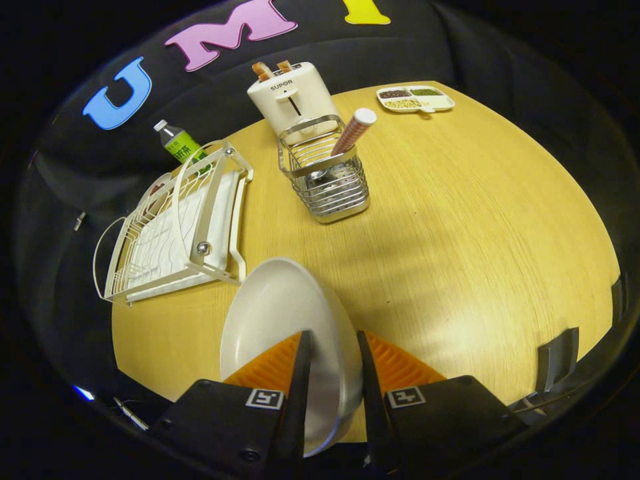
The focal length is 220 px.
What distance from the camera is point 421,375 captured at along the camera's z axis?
7.5 cm

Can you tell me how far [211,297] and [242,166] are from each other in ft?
0.835

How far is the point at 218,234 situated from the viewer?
29.7cm

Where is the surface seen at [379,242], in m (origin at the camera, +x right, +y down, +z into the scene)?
(0.060, 0.002, 0.216)

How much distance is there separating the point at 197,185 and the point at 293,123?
27.7 cm

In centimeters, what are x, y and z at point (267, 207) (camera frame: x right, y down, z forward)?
(-7.7, -5.4, 30.6)

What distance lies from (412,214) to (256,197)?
23.2cm

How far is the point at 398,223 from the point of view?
0.219 metres

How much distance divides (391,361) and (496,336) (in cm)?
12.6

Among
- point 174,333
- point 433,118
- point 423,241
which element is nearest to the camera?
point 423,241

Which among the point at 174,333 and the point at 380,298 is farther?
the point at 174,333

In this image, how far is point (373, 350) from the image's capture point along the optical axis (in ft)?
0.350

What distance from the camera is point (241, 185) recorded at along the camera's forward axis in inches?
13.09

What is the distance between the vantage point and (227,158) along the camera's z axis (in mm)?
310

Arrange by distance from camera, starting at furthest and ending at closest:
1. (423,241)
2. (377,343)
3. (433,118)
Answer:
1. (433,118)
2. (423,241)
3. (377,343)

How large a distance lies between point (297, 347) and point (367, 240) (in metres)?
0.144

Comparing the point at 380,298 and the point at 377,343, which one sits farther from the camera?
the point at 380,298

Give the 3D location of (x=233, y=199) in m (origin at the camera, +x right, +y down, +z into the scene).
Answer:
(-0.135, -0.072, 0.317)

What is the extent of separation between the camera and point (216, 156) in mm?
321

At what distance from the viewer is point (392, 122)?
0.315 m

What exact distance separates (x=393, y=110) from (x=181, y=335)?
1.840 ft

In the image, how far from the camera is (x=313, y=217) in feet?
0.868

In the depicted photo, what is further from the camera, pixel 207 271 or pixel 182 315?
pixel 182 315
